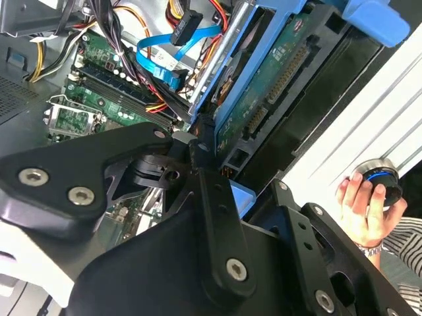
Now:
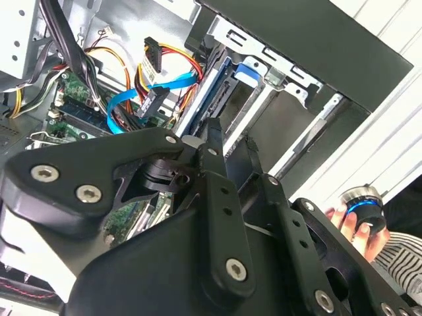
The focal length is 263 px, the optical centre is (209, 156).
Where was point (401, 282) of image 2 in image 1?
[414, 266]
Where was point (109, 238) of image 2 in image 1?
[123, 210]
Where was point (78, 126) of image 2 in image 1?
[96, 90]
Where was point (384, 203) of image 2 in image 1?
[400, 175]
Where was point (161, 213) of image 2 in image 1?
hidden
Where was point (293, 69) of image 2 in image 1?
out of view
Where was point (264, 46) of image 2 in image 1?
out of view
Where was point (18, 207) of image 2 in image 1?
on the gripper
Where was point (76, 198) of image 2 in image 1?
on the gripper
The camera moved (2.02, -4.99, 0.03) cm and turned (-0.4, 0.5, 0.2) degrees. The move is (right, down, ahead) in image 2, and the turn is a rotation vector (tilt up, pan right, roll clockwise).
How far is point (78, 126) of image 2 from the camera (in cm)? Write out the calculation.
In image 1: (96, 90)
Lens distortion: small
With the camera's turn undone = (96, 90) rotated by (0.4, -0.5, -0.2) degrees = (93, 88)
Disparity in y = 88 - 126 = -38 px
Pixels from centre = 88 - 156 = -68 px
Depth = (focal length * move down - pixels from centre * move ahead) / disparity = (263 * (-4.99) - (-68) * 0.03) / (-38) = (-1312.37 - (-2.04)) / (-38) = -1310.33 / (-38) = 34.5 cm
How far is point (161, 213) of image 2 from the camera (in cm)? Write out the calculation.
In image 1: hidden, so can't triangulate
Estimated depth ~ 42.4 cm
